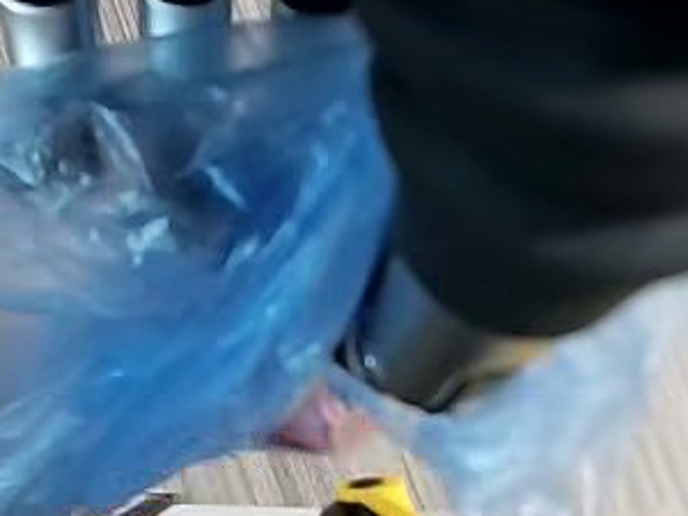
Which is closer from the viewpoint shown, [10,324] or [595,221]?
[595,221]

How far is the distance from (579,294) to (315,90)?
6.5 cm

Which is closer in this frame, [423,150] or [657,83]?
[657,83]

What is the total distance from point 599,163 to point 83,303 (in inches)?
4.12

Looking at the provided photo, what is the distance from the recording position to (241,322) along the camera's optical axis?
0.136 metres

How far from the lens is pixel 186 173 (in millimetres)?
139

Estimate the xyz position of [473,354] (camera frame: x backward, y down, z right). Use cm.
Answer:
(-11.5, 1.5, 2.0)

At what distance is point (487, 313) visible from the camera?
0.100m

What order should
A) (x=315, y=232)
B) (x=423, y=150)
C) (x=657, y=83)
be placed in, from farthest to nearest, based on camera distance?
(x=315, y=232)
(x=423, y=150)
(x=657, y=83)

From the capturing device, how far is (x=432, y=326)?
0.368 ft

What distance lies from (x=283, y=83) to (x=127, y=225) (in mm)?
41

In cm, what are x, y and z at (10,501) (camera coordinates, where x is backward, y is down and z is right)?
(-13.4, 4.6, -6.4)

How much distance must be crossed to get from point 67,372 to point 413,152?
8.9cm

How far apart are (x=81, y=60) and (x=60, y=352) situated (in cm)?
5.7

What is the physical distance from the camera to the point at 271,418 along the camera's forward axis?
0.472 feet

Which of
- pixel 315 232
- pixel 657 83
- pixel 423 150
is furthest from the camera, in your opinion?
pixel 315 232

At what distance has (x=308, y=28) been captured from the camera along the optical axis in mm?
131

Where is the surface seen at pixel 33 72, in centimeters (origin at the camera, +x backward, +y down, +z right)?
(-13.5, -3.6, -6.0)

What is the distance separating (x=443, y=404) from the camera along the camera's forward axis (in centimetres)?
13.6

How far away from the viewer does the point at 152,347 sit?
0.139 meters

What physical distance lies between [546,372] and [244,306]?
0.061 m

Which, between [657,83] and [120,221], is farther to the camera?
[120,221]

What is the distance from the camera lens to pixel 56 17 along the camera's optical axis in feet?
0.428
